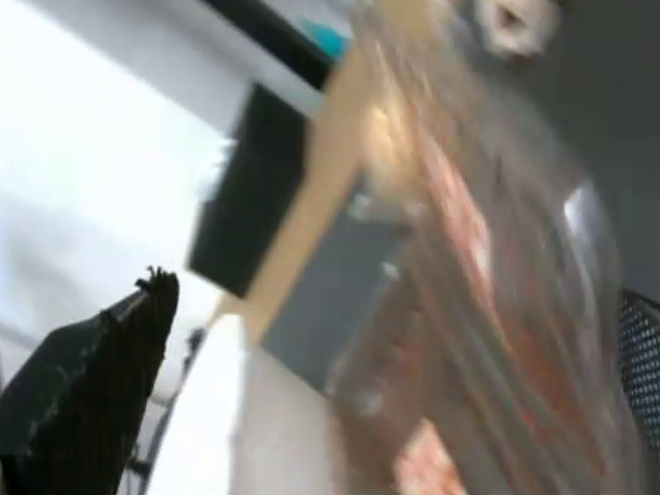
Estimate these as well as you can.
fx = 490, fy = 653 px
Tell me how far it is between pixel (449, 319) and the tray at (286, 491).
12.0 centimeters
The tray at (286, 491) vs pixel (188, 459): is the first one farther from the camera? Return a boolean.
False
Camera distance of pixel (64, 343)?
8.8 centimeters
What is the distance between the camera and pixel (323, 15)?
126.3 centimeters
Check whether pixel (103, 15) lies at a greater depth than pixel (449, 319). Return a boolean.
True
